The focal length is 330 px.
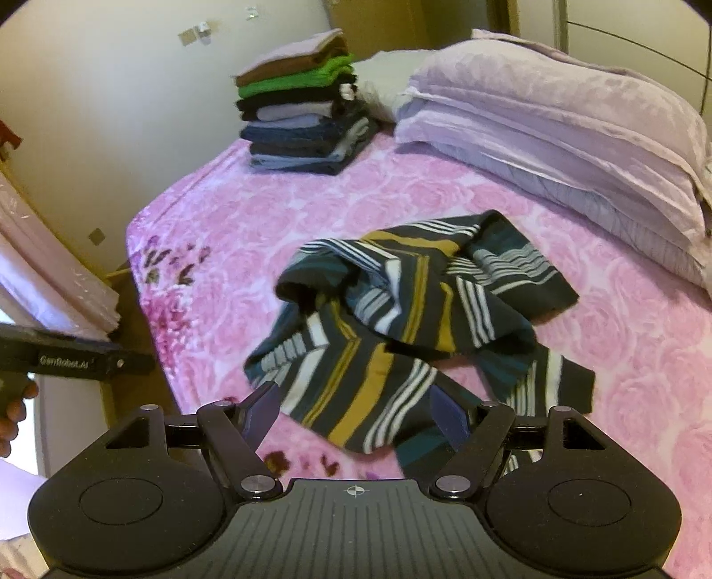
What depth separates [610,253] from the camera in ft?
1.690

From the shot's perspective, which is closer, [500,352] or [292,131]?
[500,352]

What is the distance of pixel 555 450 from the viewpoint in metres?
0.063

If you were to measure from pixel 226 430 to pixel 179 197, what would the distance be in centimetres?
99.7

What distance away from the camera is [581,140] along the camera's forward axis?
46.9 centimetres

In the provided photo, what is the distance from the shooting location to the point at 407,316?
0.441 meters

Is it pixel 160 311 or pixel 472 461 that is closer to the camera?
pixel 472 461

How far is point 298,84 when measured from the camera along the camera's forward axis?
2.078 feet

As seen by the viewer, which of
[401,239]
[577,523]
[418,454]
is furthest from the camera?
[401,239]

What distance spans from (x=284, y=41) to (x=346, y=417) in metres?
1.969

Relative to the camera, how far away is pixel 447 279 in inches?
18.50

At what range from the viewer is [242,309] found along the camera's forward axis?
0.565 m

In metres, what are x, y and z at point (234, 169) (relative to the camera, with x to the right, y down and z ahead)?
(-0.379, -0.417, 0.880)

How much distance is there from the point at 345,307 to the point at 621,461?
1.514 feet

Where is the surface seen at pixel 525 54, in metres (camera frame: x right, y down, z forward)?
(0.372, -0.573, 0.512)

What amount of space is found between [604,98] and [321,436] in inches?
30.58

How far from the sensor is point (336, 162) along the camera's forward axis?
2.511 feet

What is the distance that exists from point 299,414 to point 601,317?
51.1 cm

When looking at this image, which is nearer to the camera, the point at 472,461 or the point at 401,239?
the point at 472,461

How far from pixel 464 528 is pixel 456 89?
783mm

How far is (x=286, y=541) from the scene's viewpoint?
0.042 metres

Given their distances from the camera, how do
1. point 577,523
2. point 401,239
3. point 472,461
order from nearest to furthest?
point 577,523 → point 472,461 → point 401,239

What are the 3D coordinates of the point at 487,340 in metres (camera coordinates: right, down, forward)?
(0.176, 0.044, 0.435)
